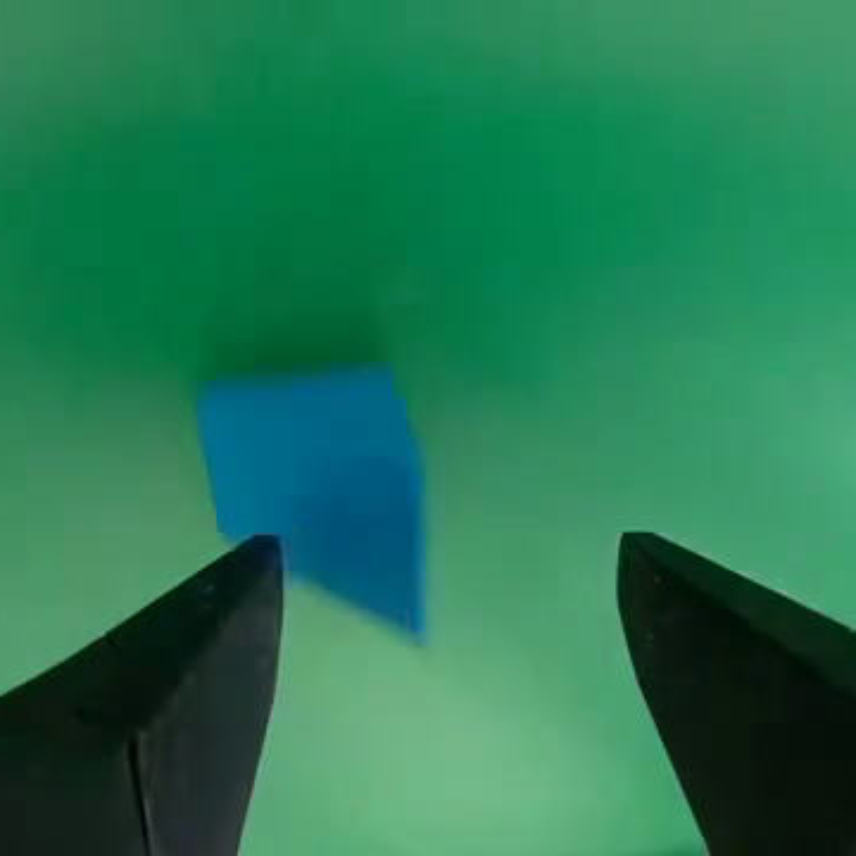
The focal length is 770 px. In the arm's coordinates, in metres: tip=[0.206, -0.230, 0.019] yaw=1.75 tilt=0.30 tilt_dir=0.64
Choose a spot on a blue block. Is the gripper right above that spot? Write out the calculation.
Blue block: at (317, 483)
Spot straight below the gripper: (416, 467)
Offset right in the image ~ -0.017 m
Offset up in the image ~ 0.010 m (measured parallel to the ground, though from here the point appears below the landing spot)
Image right, in the arm's axes = (cos(yaw), sin(yaw)) = (cos(1.75), sin(1.75)) = (-0.178, 0.984)
Image up, in the arm's axes = (-sin(yaw), cos(yaw)) = (-0.984, -0.178)
Move = offset right * image right + offset up * image up = -0.017 * (-0.178, 0.984) + 0.010 * (-0.984, -0.178) = (-0.007, -0.019) m
Goal = tip + move = (0.206, -0.230) + (-0.007, -0.019) = (0.199, -0.249) m
Distance to move = sqrt((-0.007)**2 + (-0.019)**2) = 0.02025 m
Lined up (within 0.02 m)? 0.02025 >= 0.02, so no
